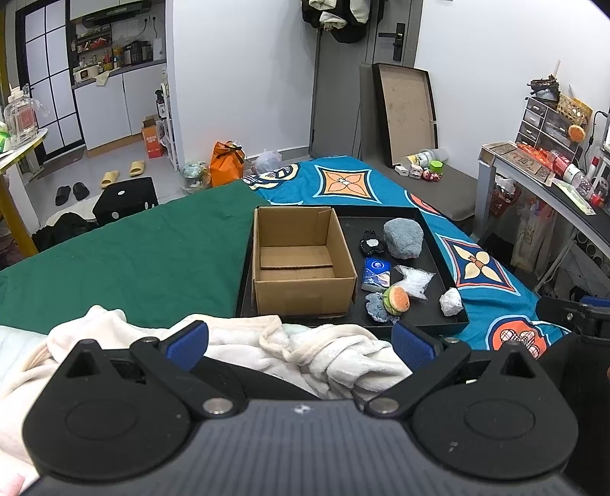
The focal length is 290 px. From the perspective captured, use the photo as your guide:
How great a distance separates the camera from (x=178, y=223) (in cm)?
64.6

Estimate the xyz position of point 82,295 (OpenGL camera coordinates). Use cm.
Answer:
(-46.2, -8.7, -46.6)

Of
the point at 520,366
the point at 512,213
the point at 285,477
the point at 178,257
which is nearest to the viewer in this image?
the point at 285,477

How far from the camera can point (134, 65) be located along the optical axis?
1834 millimetres

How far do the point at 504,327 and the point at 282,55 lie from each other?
1716 mm

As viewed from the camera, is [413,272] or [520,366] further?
[413,272]

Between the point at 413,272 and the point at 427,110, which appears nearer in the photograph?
the point at 413,272

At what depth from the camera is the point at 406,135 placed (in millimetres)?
992

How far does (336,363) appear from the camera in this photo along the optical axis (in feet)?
1.063

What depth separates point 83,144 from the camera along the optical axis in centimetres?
216.3

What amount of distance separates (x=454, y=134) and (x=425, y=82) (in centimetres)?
26.0

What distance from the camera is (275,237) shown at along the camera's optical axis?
1.844 ft

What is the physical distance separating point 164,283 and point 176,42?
1.315m

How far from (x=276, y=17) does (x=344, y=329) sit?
168.4 centimetres

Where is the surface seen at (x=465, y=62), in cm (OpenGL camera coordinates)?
(65.5, 76.7, -79.2)

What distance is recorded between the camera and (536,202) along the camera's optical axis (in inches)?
27.08

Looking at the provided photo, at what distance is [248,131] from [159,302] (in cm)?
143.9

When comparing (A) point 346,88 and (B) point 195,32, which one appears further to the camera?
(A) point 346,88

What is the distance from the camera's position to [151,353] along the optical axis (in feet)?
0.257

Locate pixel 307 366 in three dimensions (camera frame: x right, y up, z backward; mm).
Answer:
(9, -141, -339)

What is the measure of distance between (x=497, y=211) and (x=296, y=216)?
0.680 m

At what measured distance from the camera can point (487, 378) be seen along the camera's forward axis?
0.201ft

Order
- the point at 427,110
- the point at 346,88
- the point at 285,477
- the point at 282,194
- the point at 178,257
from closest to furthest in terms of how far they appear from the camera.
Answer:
the point at 285,477 < the point at 178,257 < the point at 282,194 < the point at 427,110 < the point at 346,88
